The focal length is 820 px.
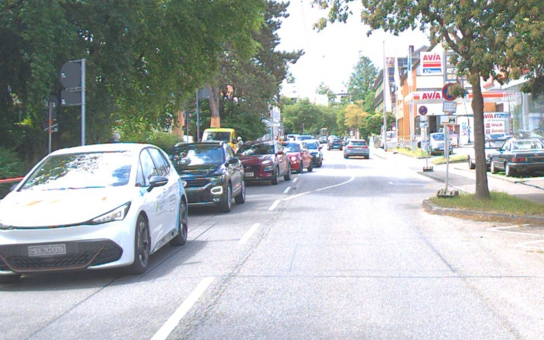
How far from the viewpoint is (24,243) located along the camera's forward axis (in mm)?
9133

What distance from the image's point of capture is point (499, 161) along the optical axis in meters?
30.4

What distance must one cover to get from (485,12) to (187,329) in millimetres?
12224

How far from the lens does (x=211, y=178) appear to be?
18243mm

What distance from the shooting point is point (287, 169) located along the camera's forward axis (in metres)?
31.9

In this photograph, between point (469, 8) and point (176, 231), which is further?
point (469, 8)

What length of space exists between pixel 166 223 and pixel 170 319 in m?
4.47

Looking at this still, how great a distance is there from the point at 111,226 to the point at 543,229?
7795mm

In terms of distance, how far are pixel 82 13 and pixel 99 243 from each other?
1686cm

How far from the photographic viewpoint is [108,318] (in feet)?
23.6

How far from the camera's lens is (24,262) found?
9560mm

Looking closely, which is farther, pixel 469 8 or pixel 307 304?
pixel 469 8

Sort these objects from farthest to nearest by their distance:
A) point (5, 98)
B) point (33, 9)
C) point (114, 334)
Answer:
point (5, 98)
point (33, 9)
point (114, 334)

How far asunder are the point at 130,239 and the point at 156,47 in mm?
25172

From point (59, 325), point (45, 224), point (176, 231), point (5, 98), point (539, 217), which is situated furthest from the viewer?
point (5, 98)

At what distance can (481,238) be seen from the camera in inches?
487

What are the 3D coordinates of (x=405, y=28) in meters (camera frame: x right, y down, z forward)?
(2.98, -3.03, 18.06)

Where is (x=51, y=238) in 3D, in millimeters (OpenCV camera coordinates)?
(-2440, 720, 9447)

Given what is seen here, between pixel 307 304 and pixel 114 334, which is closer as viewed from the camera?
pixel 114 334

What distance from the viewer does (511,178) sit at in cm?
2745

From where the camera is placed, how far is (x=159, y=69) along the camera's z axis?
34.0 m

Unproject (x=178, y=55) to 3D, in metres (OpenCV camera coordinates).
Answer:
(-3.94, -4.58, 34.92)

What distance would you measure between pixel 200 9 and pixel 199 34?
1.07 meters
